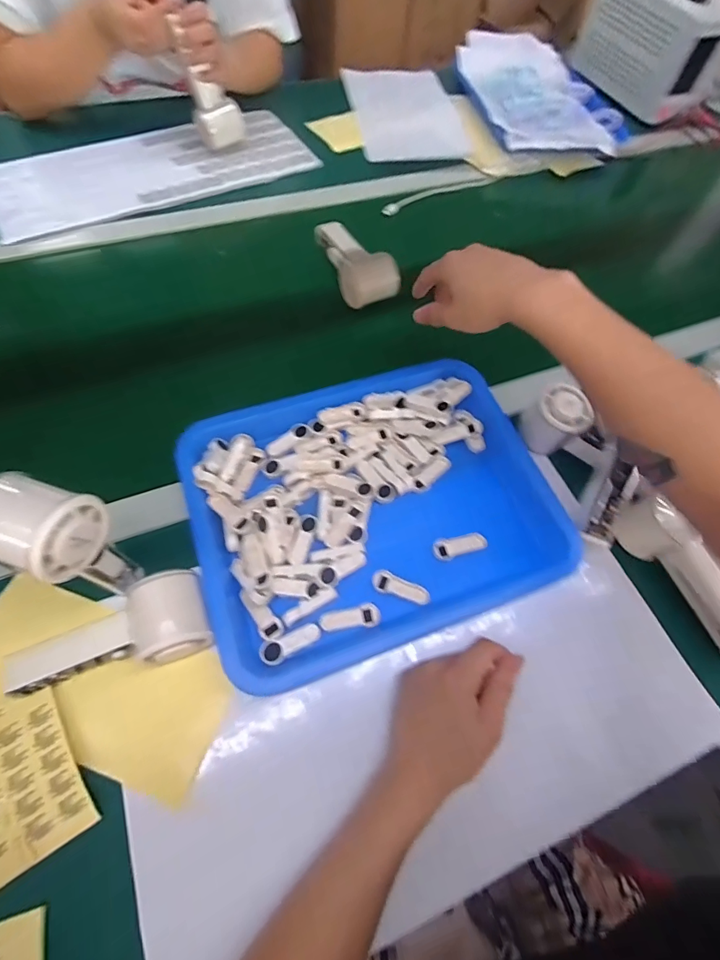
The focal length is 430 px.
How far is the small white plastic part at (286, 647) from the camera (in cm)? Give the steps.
Edges: (260, 657), (321, 631)
Real span: about 5.5 cm
Span in the image = sqrt((321 - 260)^2 + (657 - 631)^2) = 66 px
Depth = focal length * real span / span in the image = 430 * 5.5 / 66 = 35.8 cm
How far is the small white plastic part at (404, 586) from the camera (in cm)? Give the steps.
Edges: (372, 578), (430, 597)
Real span: about 5.5 cm
Span in the image = sqrt((430 - 372)^2 + (597 - 578)^2) = 61 px
Depth = focal length * real span / span in the image = 430 * 5.5 / 61 = 38.8 cm
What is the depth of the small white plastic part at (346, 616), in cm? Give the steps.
Edges: (320, 627), (380, 613)
Real span: about 5.3 cm
Span in the image = sqrt((380 - 320)^2 + (627 - 613)^2) = 62 px
Depth = focal length * real span / span in the image = 430 * 5.3 / 62 = 36.8 cm
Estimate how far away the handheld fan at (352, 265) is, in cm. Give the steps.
Edges: (331, 222), (368, 306)
Real span: about 12.0 cm
Span in the image = sqrt((368 - 331)^2 + (306 - 222)^2) = 92 px
Depth = focal length * real span / span in the image = 430 * 12.0 / 92 = 56.1 cm
